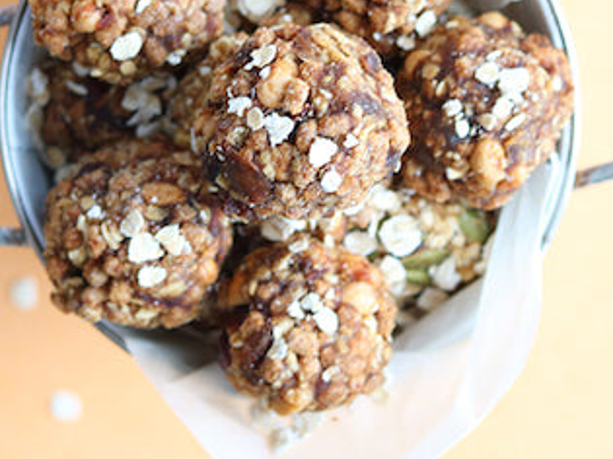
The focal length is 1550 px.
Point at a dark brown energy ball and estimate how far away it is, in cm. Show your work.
Pixel: (300, 121)
Opposite edges: (195, 144), (399, 102)
Apparent size = √((399 - 195)² + (144 - 102)²) = 208 px
Real size ≈ 4.0 cm
Depth = focal length · real size / apparent size = 1550 · 4.0 / 208 = 29.8 cm
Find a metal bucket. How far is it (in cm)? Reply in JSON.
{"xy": [36, 172], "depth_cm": 35.1}
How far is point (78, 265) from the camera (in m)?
0.321
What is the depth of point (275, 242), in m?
0.331
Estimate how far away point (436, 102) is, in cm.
32.0
